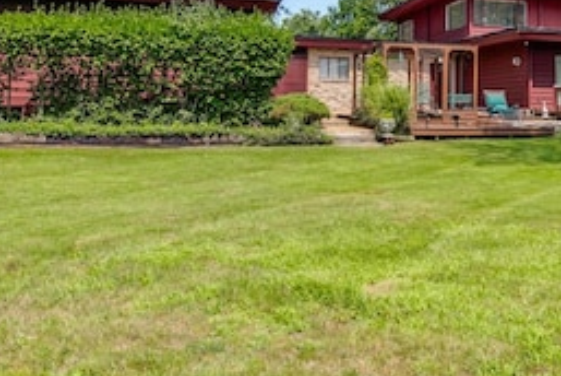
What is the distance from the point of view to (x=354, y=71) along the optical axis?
69.4ft

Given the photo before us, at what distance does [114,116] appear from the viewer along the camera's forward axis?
537 inches

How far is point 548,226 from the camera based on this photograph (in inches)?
205

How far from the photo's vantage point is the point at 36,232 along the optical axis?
18.8ft

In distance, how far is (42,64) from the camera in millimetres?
13631

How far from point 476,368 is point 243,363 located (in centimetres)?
107

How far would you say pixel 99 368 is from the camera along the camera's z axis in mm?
3133

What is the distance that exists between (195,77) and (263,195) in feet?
23.2

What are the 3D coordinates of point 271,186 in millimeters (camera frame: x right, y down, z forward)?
(-50, -63, 7930)

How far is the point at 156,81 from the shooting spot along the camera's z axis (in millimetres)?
13864

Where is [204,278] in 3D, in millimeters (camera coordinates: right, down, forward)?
(-451, 550, 4276)

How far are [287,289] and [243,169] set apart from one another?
575 cm

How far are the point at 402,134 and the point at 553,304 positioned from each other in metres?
11.4

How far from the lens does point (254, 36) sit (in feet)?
44.7

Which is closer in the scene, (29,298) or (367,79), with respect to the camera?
(29,298)

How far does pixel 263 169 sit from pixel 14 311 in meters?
5.93

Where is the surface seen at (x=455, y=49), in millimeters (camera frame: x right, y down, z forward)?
(5907, -4662, 19293)

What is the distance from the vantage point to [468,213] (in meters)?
5.96

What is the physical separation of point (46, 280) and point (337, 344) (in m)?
2.15
